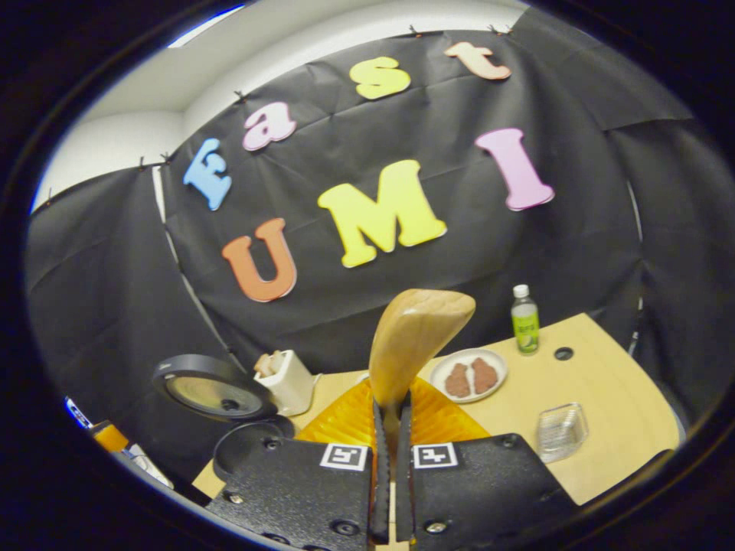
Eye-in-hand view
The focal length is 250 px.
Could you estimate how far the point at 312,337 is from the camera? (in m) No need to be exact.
0.87
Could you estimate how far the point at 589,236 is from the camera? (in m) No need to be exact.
0.56
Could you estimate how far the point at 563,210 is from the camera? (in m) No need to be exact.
0.58
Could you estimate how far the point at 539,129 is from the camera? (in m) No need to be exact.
0.53
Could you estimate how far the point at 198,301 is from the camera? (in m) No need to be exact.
0.85
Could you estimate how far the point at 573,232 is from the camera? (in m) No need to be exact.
0.58
